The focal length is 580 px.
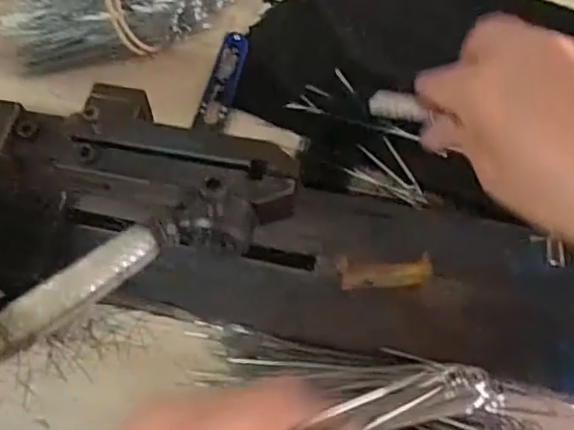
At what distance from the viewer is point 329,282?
0.378 meters

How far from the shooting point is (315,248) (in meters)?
0.386

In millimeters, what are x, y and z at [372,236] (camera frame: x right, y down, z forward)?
(57, 15, 389)

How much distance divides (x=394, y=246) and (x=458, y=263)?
4.1cm

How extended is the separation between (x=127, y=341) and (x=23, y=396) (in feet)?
0.256

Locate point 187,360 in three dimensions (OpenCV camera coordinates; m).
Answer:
(-0.069, 0.100, 0.396)

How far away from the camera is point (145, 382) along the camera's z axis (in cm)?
39.1

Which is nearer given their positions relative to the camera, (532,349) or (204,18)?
(532,349)

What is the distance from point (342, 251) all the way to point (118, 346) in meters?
0.169

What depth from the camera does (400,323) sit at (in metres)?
0.375

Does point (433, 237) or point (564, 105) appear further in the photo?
point (433, 237)

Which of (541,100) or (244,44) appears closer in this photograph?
(541,100)

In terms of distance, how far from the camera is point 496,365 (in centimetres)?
36.5

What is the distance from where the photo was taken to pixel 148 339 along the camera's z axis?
1.316 ft

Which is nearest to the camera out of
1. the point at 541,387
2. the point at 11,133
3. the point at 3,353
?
the point at 3,353

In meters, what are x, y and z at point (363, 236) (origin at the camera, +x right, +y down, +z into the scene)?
(0.051, 0.015, 0.390)

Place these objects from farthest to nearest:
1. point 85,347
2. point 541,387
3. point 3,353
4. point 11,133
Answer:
point 85,347 → point 541,387 → point 11,133 → point 3,353

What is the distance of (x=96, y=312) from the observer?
0.408 metres

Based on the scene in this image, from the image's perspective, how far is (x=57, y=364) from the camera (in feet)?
1.286

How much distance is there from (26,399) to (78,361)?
0.137ft

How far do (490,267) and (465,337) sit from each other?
47 mm

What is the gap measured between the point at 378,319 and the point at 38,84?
0.336 m

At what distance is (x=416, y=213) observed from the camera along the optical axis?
0.393 m
